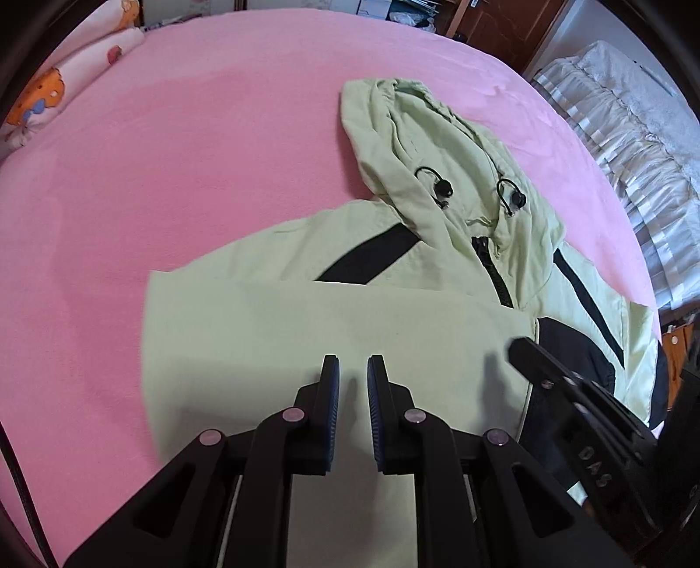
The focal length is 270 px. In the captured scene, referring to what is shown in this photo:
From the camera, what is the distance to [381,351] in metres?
0.171

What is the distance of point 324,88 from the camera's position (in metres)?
0.325

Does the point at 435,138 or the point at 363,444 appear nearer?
the point at 363,444

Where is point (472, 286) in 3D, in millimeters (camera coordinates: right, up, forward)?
(100, 7, 204)

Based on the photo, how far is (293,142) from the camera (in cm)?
26.3

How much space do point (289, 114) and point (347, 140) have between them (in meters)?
0.093

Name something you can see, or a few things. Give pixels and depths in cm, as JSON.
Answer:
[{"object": "light-green jacket", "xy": [332, 322], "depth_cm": 17.4}, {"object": "pink bed cover", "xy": [174, 145], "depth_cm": 24.1}]

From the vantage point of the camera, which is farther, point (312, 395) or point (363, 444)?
point (363, 444)

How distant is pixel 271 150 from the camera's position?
25.3cm

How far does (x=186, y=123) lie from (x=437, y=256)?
1.164ft

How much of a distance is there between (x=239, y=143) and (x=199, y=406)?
26.7 centimetres

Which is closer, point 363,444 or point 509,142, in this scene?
point 363,444

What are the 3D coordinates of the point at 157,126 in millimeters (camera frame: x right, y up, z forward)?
(-274, 242, 254)

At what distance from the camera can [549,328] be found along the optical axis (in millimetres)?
206

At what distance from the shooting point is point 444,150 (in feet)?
0.854

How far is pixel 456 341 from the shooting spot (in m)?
0.182

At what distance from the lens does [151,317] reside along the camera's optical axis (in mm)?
153

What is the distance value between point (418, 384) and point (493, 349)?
73mm
